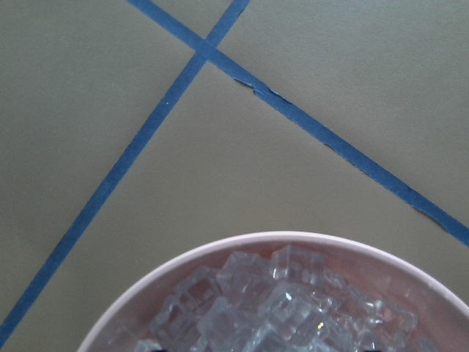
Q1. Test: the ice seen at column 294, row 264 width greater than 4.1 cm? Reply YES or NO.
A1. NO

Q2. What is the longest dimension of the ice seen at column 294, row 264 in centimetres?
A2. About 3.0 cm, I think.

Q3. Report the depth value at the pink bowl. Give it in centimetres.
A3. The camera is 15.9 cm from the pink bowl.

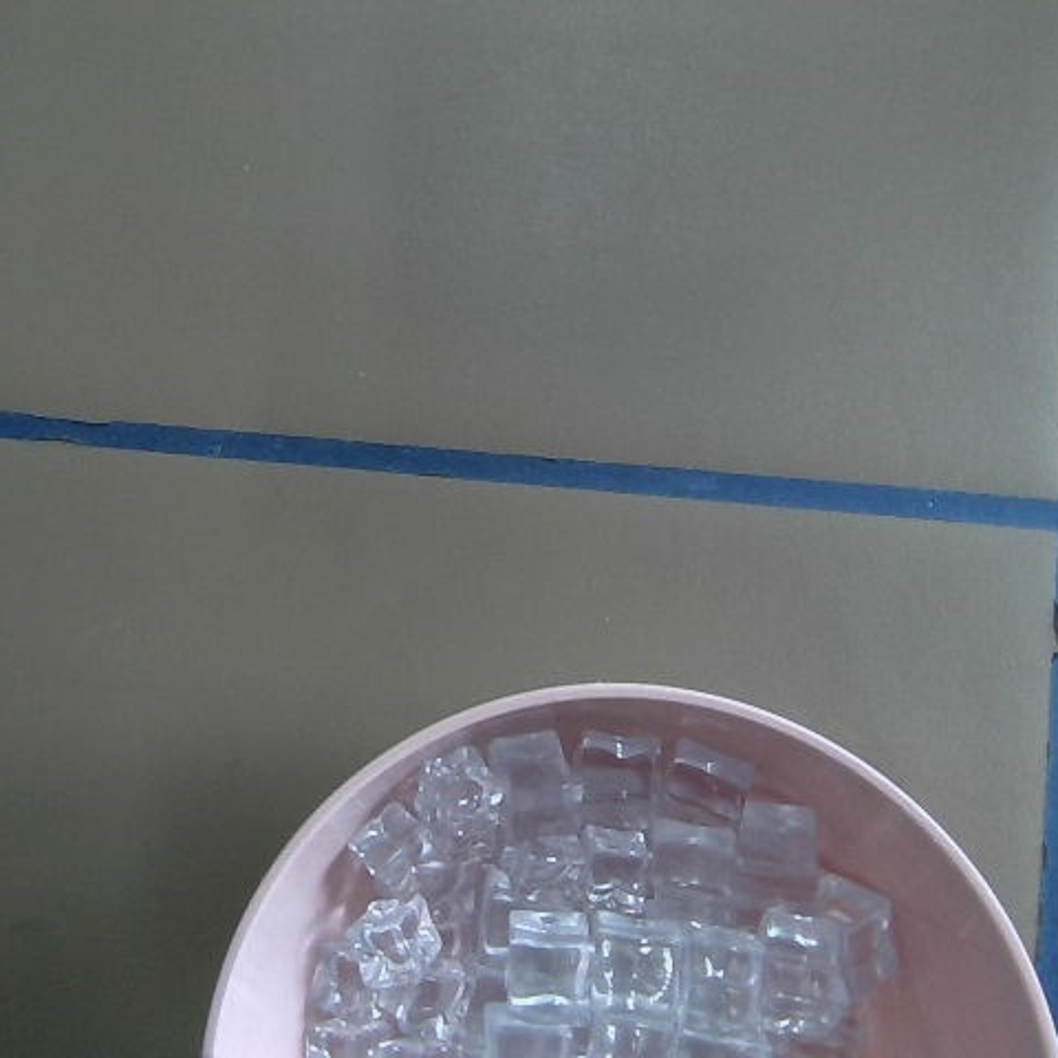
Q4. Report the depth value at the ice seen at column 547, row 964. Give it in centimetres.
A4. The camera is 28.5 cm from the ice seen at column 547, row 964.

